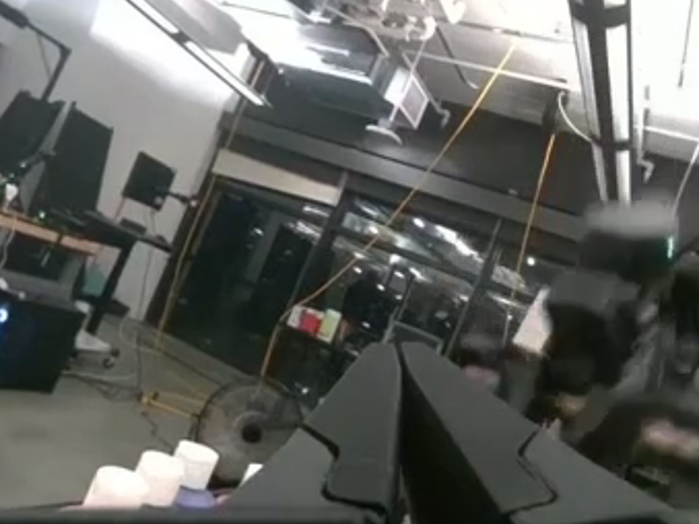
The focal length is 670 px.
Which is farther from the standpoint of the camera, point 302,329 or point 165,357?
point 165,357

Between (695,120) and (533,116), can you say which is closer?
(695,120)

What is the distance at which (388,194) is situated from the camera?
5129mm

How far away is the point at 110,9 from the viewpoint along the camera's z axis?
4.73 meters

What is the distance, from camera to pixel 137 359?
4.93 metres

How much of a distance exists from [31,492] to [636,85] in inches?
122.49

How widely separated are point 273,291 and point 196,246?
790mm

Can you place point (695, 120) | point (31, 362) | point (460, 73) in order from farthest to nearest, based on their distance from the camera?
point (460, 73)
point (695, 120)
point (31, 362)

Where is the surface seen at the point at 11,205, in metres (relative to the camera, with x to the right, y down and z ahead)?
(-1.771, -0.298, 3.470)

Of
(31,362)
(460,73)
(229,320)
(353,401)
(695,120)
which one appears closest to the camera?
(353,401)

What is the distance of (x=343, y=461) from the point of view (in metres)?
0.07

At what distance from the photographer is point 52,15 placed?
14.483 feet

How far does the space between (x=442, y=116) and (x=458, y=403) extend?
5.25 meters

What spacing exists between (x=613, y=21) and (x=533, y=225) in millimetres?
2358

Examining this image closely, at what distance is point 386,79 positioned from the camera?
468.3cm

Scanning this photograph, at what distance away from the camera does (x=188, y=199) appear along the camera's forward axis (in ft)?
17.07

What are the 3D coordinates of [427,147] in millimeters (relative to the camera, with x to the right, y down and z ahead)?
(601, -884, 5134)

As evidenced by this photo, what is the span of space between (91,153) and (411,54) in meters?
2.24

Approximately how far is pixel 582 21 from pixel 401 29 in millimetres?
1798

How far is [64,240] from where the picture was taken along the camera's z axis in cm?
350.1

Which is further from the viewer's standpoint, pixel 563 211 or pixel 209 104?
pixel 209 104

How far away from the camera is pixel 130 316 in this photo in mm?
5330

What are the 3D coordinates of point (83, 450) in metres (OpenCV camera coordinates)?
(-1.230, 0.870, 3.088)
